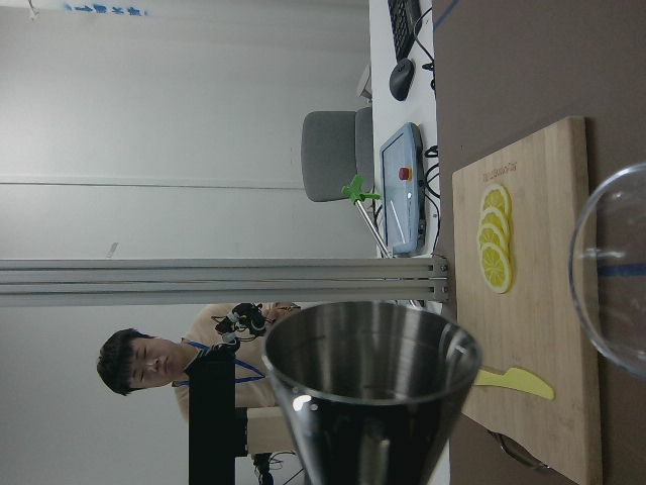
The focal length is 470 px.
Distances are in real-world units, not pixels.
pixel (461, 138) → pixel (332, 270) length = 10.3 in
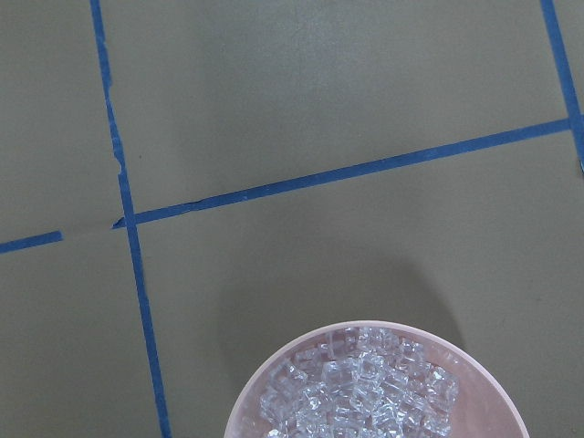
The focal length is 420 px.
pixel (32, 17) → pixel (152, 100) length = 6.3 in
